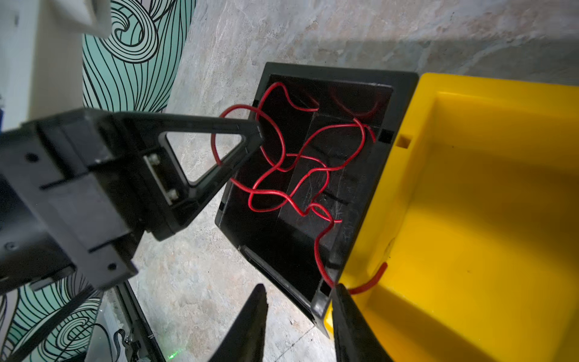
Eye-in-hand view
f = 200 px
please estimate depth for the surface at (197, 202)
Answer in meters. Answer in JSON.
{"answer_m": 0.124}
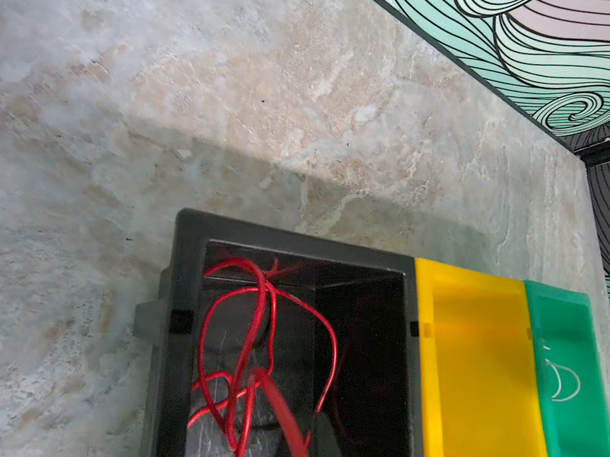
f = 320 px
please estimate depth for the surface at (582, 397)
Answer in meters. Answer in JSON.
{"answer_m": 0.277}
